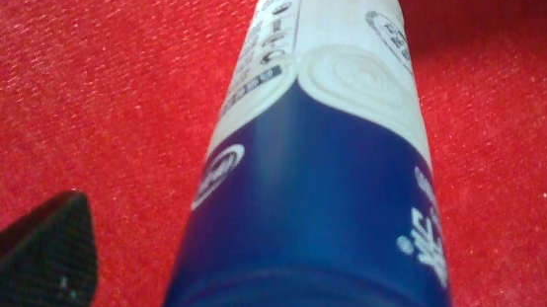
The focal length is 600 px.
alignment offset from the gripper axis to the bottle:
Left by 0.5 cm, up by 2.2 cm
